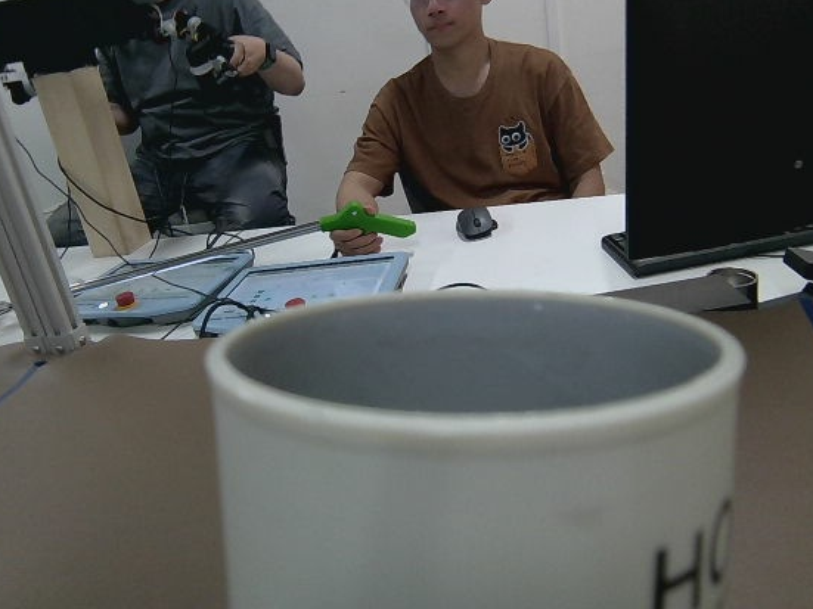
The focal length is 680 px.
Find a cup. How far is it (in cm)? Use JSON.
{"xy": [449, 450], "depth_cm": 7.9}
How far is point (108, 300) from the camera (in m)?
1.147
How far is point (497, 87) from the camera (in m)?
1.495
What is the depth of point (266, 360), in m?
0.127
